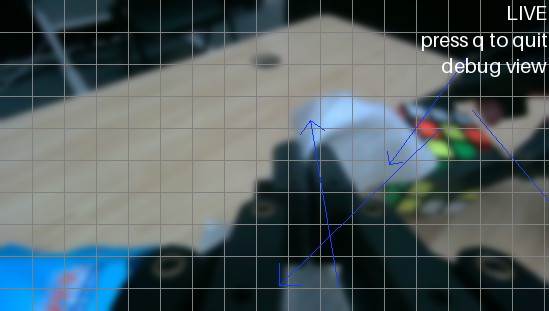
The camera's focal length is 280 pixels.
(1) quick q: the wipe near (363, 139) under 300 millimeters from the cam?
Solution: yes
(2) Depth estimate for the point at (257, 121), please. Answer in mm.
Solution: 343 millimeters
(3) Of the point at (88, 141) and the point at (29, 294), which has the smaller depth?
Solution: the point at (29, 294)
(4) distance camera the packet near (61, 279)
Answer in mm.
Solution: 144 millimeters
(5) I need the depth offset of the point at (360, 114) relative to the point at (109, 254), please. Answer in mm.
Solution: -57 millimeters
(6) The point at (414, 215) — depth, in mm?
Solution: 250 millimeters
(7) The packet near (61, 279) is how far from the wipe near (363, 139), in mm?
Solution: 165 millimeters
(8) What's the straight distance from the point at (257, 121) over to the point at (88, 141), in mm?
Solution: 190 millimeters
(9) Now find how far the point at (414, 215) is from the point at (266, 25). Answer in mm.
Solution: 1987 millimeters
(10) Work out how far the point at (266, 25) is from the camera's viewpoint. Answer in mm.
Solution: 1973 millimeters
